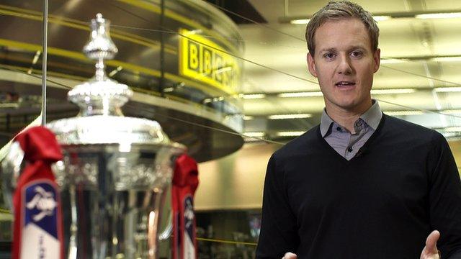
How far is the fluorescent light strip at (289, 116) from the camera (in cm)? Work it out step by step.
Edges: (268, 117), (311, 115)
Actual size ~ 19.8 cm
Size in pixels = sqrt((311 - 268)**2 + (117 - 115)**2) = 43 px
Focal length ~ 930 px
Depth = focal length * actual size / size in pixels = 930 * 19.8 / 43 = 428.2 cm
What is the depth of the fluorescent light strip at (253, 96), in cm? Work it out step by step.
Edges: (241, 96), (265, 96)
Actual size ~ 10.9 cm
Size in pixels = 265 - 241 = 24 px
Depth = focal length * actual size / size in pixels = 930 * 10.9 / 24 = 422.4 cm
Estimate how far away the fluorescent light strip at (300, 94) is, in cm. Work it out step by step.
Edges: (278, 95), (322, 93)
Actual size ~ 20.3 cm
Size in pixels = sqrt((322 - 278)**2 + (95 - 93)**2) = 44 px
Depth = focal length * actual size / size in pixels = 930 * 20.3 / 44 = 429.1 cm
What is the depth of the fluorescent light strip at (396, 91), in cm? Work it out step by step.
Edges: (371, 92), (415, 90)
Actual size ~ 20.8 cm
Size in pixels = sqrt((415 - 371)**2 + (92 - 90)**2) = 44 px
Depth = focal length * actual size / size in pixels = 930 * 20.8 / 44 = 439.6 cm
